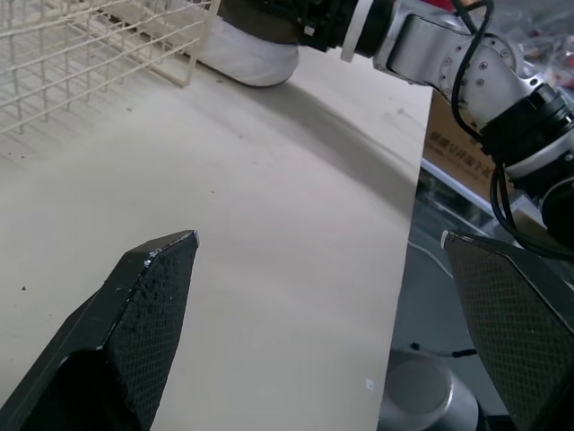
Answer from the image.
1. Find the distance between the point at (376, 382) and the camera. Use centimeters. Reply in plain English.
From the viewpoint of this photo, the point at (376, 382) is 16.9cm away.
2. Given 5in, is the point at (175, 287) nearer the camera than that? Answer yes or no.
Yes.
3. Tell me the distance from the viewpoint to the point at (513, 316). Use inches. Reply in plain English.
Relative to the camera, the point at (513, 316) sits at a depth of 2.8in.
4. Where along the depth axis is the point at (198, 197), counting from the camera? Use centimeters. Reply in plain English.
The z-distance from the camera to the point at (198, 197) is 19.3cm.
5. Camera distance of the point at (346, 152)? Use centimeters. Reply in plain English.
The estimated depth of the point at (346, 152) from the camera is 29.7cm.
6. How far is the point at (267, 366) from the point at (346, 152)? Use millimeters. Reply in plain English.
The actual distance between the point at (267, 366) and the point at (346, 152) is close to 197mm.
